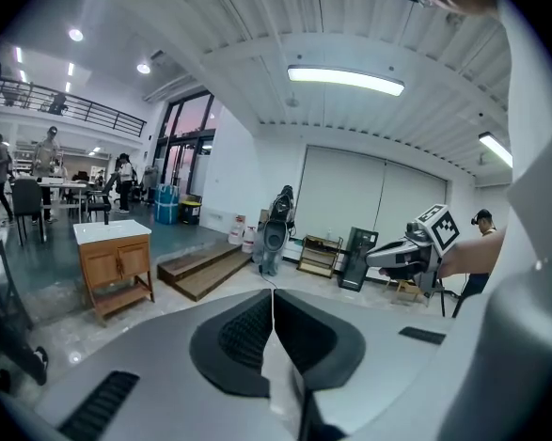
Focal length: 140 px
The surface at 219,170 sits 3.25 m from the camera.
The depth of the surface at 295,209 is 3.02 m.
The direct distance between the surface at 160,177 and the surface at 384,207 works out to 6.82 m.
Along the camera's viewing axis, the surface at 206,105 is 3.75 m out.
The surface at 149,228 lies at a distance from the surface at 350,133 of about 4.42 m.
